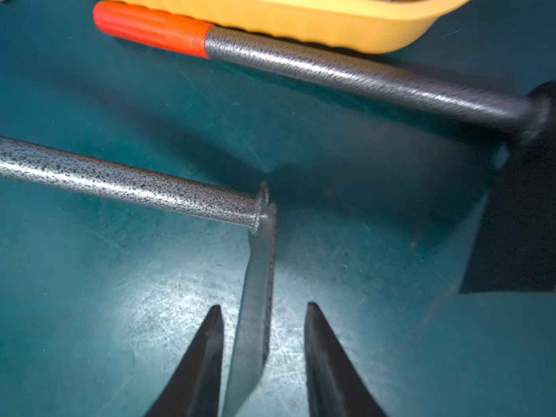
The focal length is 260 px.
After a horizontal flip of the image, would the speckled grey shaft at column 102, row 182 sit on the left side of the dark blade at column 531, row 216? no
As the wrist camera sees it, which direction, left or right, brings the gripper toward contact with the dark blade? right
